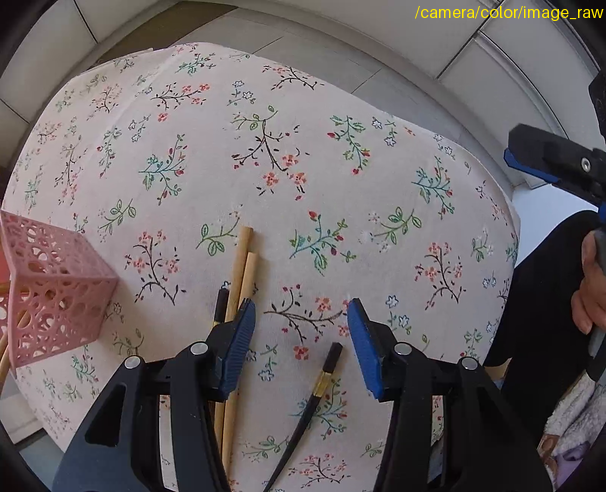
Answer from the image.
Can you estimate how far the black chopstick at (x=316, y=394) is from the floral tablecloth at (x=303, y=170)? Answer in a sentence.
The vector from the floral tablecloth at (x=303, y=170) to the black chopstick at (x=316, y=394) has a length of 159 mm.
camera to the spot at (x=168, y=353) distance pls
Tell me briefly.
The spot at (x=168, y=353) is at a depth of 134 mm.
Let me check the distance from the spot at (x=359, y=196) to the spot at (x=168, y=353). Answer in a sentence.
distance from the spot at (x=359, y=196) to the spot at (x=168, y=353) is roughly 179 mm
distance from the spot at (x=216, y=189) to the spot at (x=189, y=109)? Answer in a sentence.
The segment joining the spot at (x=216, y=189) and the spot at (x=189, y=109) has a length of 85 mm.
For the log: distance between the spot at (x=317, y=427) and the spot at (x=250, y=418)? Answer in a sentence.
A straight line from the spot at (x=317, y=427) to the spot at (x=250, y=418) would be 51 mm long.
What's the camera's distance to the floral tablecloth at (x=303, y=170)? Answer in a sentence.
From the lens, the floral tablecloth at (x=303, y=170) is about 160 mm away.
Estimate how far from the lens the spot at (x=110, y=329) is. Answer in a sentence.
The distance between the lens and the spot at (x=110, y=329) is 130 mm.
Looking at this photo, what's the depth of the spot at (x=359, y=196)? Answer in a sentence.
The camera is separated from the spot at (x=359, y=196) by 162 mm.
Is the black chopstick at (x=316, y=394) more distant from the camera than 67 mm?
Yes
